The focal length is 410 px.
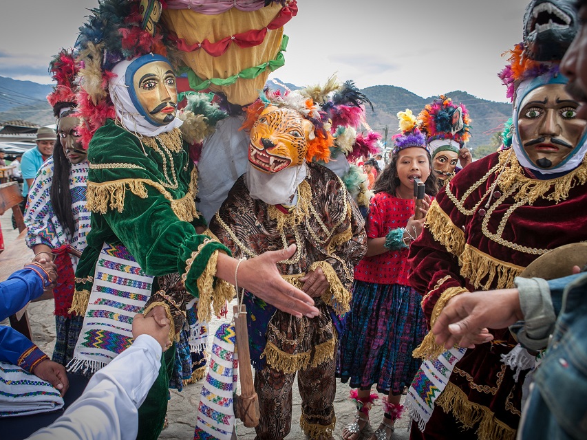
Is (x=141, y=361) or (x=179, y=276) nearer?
(x=141, y=361)

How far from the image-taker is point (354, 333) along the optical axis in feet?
10.8

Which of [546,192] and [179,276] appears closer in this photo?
[546,192]

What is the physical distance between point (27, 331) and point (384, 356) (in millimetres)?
2890

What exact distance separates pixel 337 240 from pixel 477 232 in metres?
0.89

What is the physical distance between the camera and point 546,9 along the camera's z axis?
1697mm

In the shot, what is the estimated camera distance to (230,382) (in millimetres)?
2268

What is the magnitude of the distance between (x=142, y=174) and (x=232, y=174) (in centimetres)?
63

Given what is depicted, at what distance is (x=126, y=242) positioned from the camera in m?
2.16

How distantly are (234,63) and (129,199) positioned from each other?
970mm

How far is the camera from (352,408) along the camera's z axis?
11.8ft

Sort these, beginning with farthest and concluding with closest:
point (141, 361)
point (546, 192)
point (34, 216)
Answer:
point (34, 216)
point (546, 192)
point (141, 361)

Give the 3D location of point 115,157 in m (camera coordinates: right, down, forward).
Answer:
(-0.96, -0.34, 2.21)

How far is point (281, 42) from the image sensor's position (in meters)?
2.48

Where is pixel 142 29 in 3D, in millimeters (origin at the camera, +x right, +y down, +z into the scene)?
(-838, -1058, 2278)

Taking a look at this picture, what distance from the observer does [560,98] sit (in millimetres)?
1814

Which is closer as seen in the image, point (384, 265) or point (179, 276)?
point (179, 276)

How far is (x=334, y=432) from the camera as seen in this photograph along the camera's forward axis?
3.27 meters

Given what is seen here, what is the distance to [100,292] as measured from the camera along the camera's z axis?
2.47 m

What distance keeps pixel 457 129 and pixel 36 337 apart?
5.24 meters

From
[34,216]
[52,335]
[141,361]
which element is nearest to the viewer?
[141,361]

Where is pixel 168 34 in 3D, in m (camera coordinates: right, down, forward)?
(-0.74, -1.10, 2.42)

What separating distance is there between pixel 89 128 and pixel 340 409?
2965 millimetres
